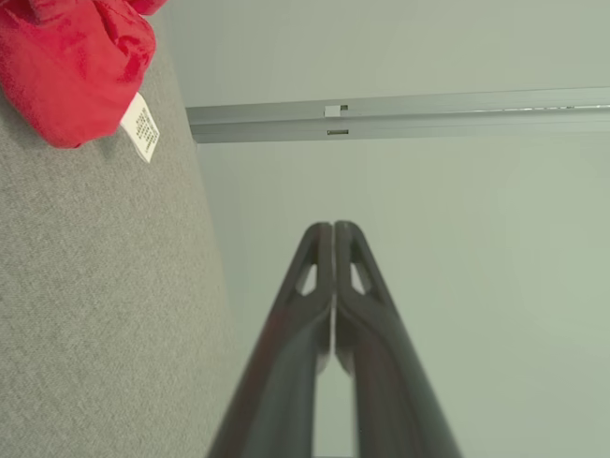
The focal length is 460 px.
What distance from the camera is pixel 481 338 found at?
955 mm

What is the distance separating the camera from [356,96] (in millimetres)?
688

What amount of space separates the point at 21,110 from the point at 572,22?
672mm

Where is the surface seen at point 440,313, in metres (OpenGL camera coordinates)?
(0.276, -0.170, -0.926)

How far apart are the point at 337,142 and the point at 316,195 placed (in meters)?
0.11

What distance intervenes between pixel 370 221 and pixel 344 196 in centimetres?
6.9

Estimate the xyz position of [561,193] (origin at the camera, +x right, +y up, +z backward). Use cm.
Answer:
(42.7, 5.9, -74.2)

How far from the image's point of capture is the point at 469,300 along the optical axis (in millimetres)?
896

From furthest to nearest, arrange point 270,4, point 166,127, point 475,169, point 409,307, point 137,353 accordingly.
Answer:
point 409,307 → point 475,169 → point 270,4 → point 166,127 → point 137,353

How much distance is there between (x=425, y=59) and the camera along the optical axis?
2.120 feet

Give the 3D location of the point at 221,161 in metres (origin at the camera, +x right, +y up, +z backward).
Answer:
(-0.143, 0.118, -0.785)

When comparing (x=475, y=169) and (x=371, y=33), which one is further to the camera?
(x=475, y=169)

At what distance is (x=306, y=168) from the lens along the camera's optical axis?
773 millimetres

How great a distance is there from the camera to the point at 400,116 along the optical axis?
0.70m

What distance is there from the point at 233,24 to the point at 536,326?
31.57 inches

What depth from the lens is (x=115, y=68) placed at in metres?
0.22

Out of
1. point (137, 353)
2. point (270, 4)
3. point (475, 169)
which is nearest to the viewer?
point (137, 353)

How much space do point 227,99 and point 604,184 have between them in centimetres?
62.5

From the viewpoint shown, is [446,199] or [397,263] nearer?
[446,199]

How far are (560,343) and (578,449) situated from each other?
0.38 meters

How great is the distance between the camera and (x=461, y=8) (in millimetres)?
601

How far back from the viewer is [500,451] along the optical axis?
1.17 metres

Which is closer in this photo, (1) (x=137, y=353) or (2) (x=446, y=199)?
(1) (x=137, y=353)
